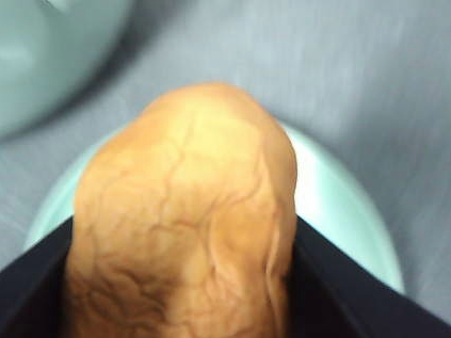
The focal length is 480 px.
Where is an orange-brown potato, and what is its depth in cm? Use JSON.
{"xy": [179, 259], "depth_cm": 8.2}
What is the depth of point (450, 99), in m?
0.293
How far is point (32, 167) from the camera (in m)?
0.327
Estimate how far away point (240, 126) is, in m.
0.094
